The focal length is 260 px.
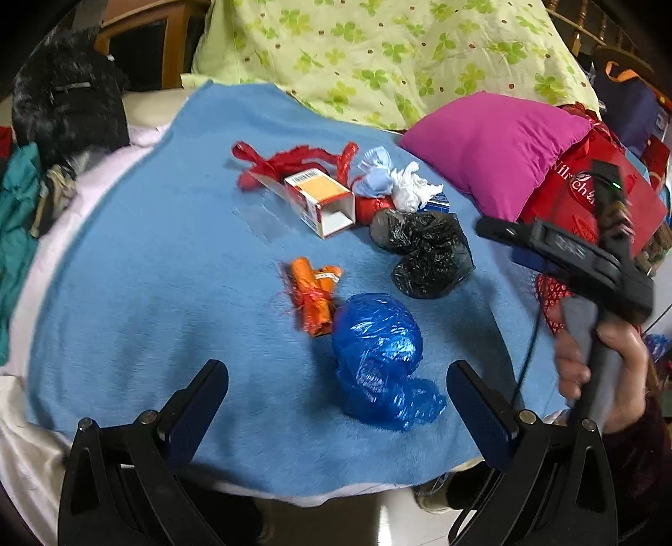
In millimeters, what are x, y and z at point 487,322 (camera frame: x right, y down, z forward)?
(177, 40, 262)

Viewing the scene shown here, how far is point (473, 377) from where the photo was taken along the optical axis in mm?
89

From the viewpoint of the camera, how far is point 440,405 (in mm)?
153

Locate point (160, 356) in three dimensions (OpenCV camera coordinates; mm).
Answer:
(-144, 56, 172)

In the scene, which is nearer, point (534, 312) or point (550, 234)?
point (550, 234)

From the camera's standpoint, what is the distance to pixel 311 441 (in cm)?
16.4

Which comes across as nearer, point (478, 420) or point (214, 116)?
point (478, 420)

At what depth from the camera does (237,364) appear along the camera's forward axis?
0.185 m

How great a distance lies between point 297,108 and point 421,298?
0.578 meters

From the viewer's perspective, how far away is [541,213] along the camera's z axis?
0.426 m

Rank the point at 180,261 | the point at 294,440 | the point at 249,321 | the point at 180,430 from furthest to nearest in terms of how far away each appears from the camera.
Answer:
the point at 180,261 > the point at 249,321 > the point at 294,440 > the point at 180,430

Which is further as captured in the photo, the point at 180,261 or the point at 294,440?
the point at 180,261

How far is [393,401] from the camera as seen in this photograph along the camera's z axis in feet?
0.449

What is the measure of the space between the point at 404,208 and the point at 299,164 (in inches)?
6.34

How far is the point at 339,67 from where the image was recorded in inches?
26.39

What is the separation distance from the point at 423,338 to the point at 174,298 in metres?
0.237

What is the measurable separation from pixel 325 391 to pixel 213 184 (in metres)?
0.310

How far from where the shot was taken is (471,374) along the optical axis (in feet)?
0.300

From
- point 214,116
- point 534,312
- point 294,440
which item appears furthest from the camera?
point 214,116

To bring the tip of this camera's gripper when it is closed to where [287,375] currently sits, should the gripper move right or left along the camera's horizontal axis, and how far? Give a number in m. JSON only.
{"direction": "left", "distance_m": 0.037}

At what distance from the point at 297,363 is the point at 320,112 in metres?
0.773

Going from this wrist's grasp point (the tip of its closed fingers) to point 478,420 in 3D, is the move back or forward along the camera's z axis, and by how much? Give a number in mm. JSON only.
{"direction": "back", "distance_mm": 55}

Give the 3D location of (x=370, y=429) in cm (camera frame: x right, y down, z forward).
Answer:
(2.7, 10.8, 17.7)

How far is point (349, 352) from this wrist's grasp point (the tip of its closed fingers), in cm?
2.8

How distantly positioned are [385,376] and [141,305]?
0.720 ft

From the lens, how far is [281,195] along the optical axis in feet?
0.975

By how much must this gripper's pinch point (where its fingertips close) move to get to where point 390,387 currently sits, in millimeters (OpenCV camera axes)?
(32, 22, 9)
